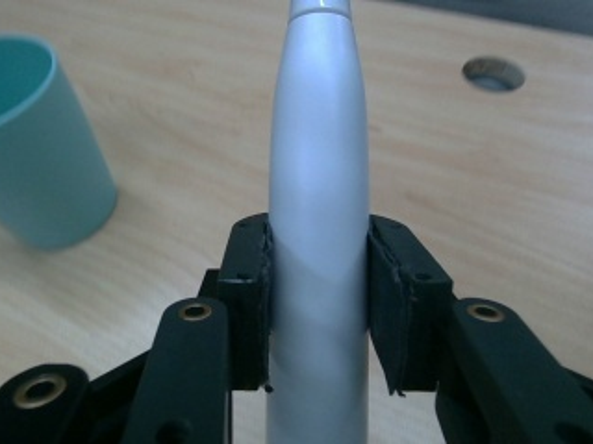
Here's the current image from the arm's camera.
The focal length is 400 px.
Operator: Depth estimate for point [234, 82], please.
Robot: Somewhere near 34.7 centimeters.
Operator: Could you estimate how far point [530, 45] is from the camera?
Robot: It's roughly 36.8 centimeters from the lens.
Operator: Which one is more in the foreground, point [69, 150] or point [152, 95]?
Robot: Point [69, 150], by the look of it.
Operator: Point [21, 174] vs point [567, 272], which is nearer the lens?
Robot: Point [21, 174] is the nearer one.
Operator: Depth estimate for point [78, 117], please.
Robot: I'd say 21.7 centimeters.
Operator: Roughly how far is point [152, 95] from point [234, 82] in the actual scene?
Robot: It's about 7.0 centimeters.
